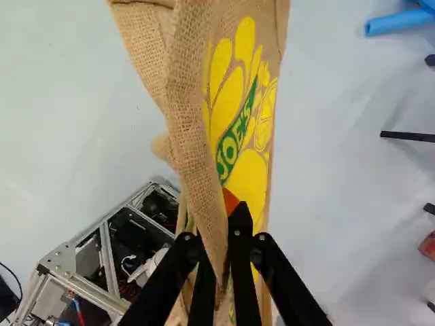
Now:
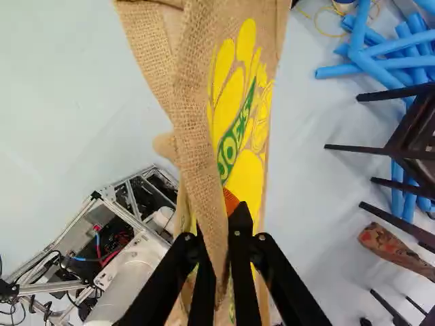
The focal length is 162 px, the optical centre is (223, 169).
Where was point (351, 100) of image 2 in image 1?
[418, 65]
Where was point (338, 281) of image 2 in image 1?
[390, 297]
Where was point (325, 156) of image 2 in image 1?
[380, 147]
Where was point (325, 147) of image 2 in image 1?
[382, 134]
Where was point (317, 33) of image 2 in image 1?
out of view
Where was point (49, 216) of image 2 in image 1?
[53, 239]
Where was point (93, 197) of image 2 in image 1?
[41, 273]
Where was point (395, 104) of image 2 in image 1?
out of view
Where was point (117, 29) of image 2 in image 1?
[85, 8]
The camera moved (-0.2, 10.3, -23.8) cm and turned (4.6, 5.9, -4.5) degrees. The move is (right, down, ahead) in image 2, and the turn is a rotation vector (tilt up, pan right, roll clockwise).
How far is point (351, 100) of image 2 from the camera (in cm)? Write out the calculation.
In image 1: (418, 65)
Lens distortion: too large to triangulate
Depth by eye ≈ 101.5 cm
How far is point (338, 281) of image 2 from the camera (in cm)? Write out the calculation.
In image 1: (390, 297)
Lens distortion: too large to triangulate
Depth by eye ≈ 127.7 cm
